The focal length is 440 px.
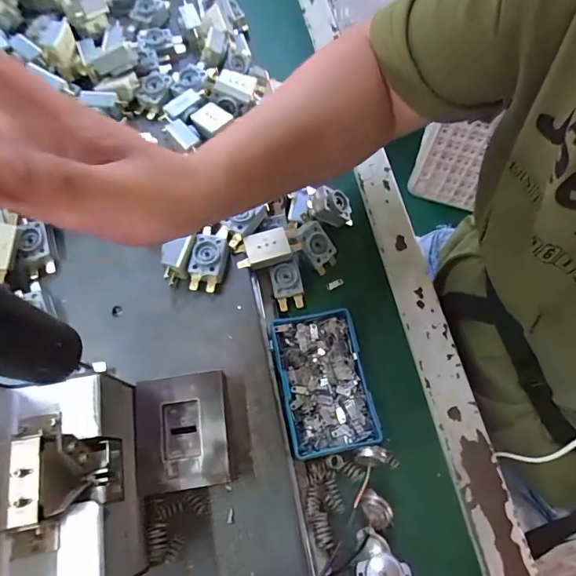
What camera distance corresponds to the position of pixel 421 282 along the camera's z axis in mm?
414

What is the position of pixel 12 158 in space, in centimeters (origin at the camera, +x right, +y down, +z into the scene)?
(-9.2, -4.3, 14.6)

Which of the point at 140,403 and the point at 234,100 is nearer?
the point at 140,403

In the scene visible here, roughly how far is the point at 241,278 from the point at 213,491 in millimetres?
171

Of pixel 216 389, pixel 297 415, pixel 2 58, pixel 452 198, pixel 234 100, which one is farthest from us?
pixel 452 198

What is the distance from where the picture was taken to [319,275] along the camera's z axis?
0.424 m

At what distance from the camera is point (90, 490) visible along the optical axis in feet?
0.836

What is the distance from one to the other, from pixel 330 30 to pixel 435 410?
1.556 feet

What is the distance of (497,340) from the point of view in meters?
0.390

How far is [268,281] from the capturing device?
0.405m

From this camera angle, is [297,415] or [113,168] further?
[297,415]

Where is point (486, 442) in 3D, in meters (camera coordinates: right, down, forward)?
(0.164, 0.127, 0.360)

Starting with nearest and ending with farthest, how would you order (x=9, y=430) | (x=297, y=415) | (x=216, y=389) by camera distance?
(x=9, y=430), (x=216, y=389), (x=297, y=415)

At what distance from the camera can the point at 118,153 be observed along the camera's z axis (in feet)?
0.605

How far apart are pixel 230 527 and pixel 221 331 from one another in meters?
0.147

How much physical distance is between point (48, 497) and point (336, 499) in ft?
0.669

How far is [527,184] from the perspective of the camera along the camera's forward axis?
1.009 feet

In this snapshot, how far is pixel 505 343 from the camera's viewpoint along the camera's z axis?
0.388m

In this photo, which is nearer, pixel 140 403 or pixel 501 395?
pixel 140 403

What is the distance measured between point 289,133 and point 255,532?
277mm

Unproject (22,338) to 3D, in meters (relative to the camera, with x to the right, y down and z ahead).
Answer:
(-0.119, 0.023, 0.197)

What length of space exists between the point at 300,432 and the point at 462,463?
13.3cm

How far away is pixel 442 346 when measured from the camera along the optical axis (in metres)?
0.391
